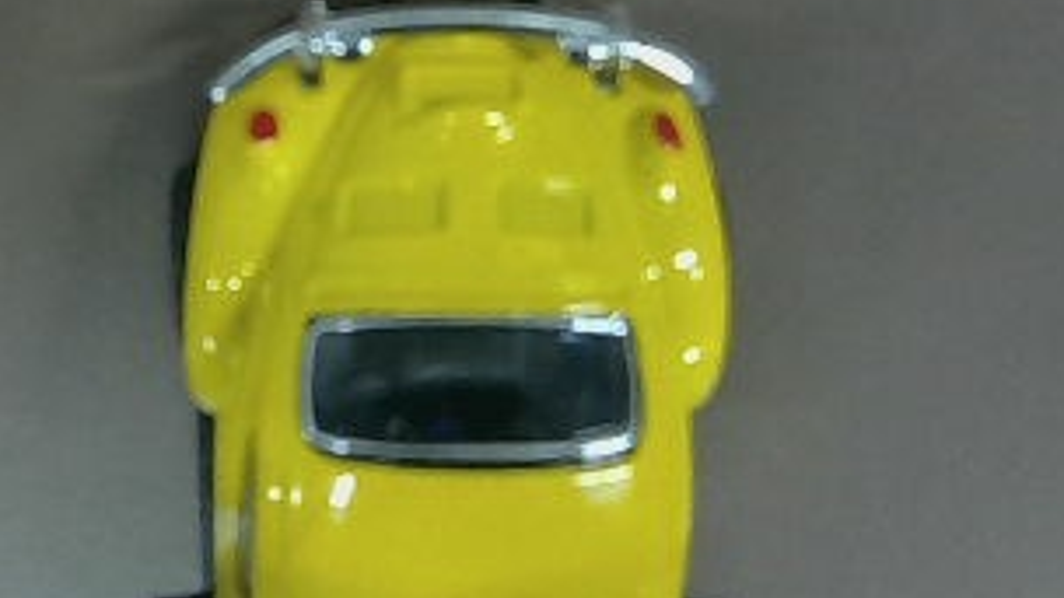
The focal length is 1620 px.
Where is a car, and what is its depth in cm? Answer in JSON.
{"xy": [453, 278], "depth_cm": 13.0}
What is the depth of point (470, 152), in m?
0.133
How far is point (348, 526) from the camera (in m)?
0.129
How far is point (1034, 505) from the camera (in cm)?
16.8
